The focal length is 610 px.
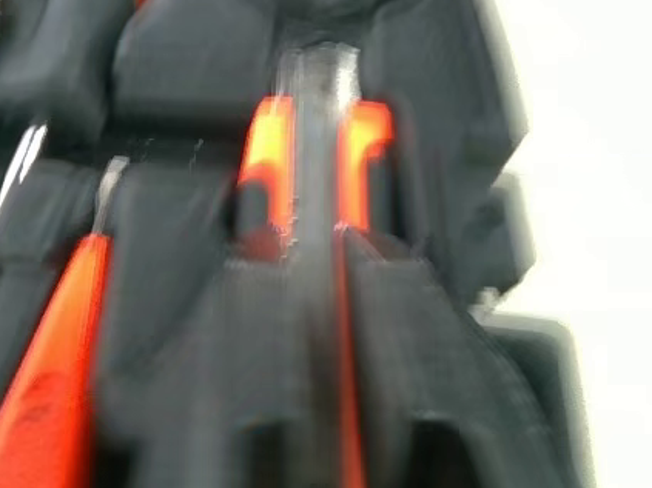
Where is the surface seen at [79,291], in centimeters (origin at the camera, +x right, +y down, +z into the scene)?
(-4.0, 0.8, 9.4)

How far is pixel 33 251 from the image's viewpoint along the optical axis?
4.23 inches

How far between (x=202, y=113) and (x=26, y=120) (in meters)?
0.039

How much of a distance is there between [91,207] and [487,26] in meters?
0.096

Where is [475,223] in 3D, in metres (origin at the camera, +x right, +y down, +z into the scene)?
(0.027, -0.004, 0.112)

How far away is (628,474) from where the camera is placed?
0.375ft

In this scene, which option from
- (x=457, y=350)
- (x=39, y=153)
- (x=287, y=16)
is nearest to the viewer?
(x=457, y=350)

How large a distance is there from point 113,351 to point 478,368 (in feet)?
0.170

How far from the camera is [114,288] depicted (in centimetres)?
9.4

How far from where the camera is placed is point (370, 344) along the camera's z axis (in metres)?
0.068

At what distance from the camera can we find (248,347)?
0.065 meters

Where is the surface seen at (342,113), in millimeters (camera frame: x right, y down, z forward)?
(3, -27, 123)

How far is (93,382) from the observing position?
0.086 m

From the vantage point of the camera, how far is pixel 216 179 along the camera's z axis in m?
0.109

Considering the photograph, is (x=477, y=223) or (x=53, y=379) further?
(x=477, y=223)

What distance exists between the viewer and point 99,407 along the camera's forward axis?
0.084 metres

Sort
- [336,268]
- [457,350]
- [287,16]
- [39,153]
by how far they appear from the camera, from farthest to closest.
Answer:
[287,16]
[39,153]
[336,268]
[457,350]

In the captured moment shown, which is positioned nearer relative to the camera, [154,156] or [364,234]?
[364,234]

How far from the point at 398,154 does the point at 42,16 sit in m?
0.094

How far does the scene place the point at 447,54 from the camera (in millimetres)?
135

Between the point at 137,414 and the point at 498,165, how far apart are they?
0.082m

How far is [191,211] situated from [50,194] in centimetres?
3.2

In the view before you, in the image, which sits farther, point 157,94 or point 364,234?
point 157,94
